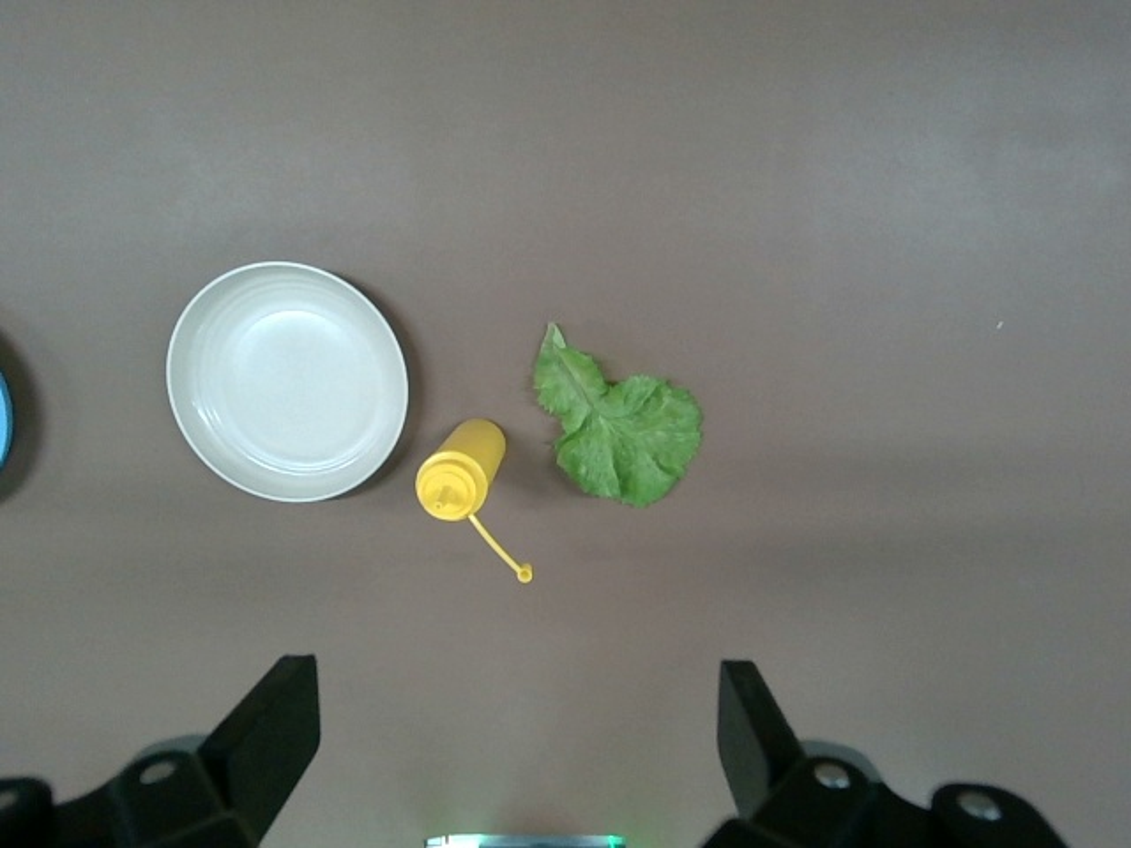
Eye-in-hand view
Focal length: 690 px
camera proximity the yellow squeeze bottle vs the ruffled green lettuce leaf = The yellow squeeze bottle.
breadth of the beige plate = 197 mm.
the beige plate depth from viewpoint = 574 mm.
